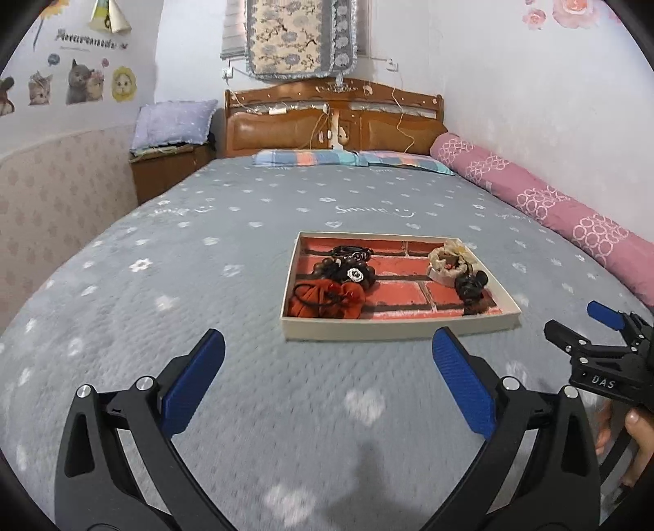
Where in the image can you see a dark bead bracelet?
(352, 273)

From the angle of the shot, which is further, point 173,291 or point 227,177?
point 227,177

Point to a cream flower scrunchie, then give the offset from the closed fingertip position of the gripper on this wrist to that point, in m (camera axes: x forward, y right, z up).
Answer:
[449,257], offset (0.247, 0.200, 0.039)

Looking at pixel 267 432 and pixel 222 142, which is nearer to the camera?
pixel 267 432

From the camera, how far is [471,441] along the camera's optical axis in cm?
16.4

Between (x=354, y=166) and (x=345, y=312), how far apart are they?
1289mm

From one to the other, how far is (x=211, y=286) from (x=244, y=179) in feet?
2.72

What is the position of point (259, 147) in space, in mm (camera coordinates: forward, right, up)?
(1685, -494, 831)

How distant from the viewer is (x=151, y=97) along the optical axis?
4.747 feet

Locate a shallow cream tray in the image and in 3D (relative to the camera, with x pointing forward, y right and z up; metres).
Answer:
(388, 329), at (0.277, 0.070, -0.079)

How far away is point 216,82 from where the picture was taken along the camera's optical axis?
5.071 ft

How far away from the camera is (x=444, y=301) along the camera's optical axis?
1.162ft

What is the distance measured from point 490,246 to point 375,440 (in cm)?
55.1

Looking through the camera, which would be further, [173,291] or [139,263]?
[139,263]

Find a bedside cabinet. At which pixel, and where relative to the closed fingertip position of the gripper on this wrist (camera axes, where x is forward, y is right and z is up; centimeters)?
(171, 172), offset (135.8, -111.2, 66.7)

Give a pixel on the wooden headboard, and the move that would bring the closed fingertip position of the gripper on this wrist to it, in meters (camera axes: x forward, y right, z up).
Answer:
[331, 118], offset (1.563, 0.033, 1.104)

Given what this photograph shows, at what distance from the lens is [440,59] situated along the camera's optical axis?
153.8 centimetres

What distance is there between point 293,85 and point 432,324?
200.9cm

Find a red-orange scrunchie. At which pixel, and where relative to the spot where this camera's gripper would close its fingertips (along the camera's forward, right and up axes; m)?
(327, 300), offset (0.171, 0.001, -0.013)

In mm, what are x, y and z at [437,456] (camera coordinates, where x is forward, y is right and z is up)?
(158, 99, -176)

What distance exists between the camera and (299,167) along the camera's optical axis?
1342 mm

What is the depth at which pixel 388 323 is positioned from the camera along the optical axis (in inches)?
10.73

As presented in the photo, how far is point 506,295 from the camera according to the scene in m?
0.32
